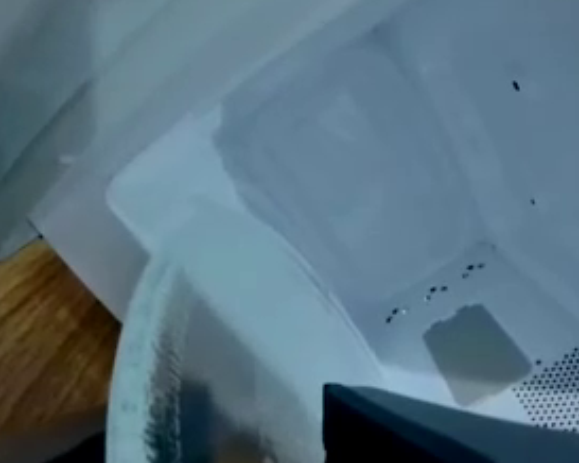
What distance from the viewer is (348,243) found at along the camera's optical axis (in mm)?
359

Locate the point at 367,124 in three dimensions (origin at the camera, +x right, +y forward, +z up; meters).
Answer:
(0.078, 0.304, 0.105)

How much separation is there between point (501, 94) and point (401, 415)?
233 mm

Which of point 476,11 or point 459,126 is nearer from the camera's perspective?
point 476,11

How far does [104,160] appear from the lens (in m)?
0.071

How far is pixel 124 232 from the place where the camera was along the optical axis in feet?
0.271

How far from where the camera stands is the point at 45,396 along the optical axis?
7.3cm

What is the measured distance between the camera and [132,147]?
74mm

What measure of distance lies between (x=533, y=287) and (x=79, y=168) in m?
0.361

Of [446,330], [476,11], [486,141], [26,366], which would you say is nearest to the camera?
[26,366]

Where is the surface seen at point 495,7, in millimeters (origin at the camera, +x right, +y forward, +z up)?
(112, 136, 117)

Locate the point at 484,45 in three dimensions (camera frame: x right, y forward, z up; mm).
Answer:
(128, 176, 119)

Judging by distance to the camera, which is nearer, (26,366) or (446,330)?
(26,366)

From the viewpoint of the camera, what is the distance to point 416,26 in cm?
22.0

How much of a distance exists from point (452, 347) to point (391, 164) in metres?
0.188

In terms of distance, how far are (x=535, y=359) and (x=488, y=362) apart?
39 millimetres

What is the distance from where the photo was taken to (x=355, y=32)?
251 mm

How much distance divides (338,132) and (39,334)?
29.1cm

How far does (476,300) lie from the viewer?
1.012ft

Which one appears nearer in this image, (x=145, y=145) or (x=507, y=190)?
(x=145, y=145)

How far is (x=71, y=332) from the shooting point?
0.306 feet

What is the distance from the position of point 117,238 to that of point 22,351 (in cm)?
4.7

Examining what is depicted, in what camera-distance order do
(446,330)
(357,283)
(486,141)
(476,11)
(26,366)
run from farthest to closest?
(357,283) → (446,330) → (486,141) → (476,11) → (26,366)
